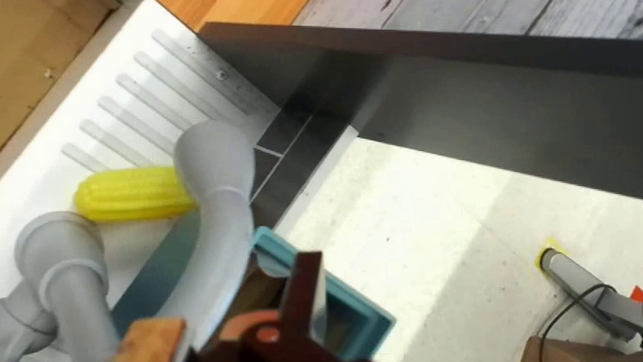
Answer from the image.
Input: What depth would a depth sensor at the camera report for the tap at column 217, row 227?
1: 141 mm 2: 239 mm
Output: 2
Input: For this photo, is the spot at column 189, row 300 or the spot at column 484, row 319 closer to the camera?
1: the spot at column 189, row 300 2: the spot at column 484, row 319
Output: 1
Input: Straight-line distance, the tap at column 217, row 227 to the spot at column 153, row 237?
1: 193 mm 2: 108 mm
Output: 1
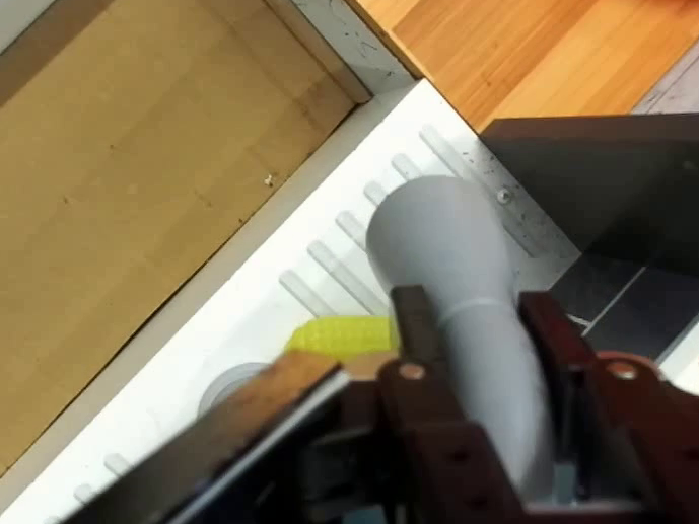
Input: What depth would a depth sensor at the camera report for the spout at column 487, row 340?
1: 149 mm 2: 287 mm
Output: 1
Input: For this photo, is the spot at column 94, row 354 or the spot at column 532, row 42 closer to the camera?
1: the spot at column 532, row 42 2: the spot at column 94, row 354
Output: 1
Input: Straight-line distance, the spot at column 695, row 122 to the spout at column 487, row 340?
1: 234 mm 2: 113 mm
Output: 2
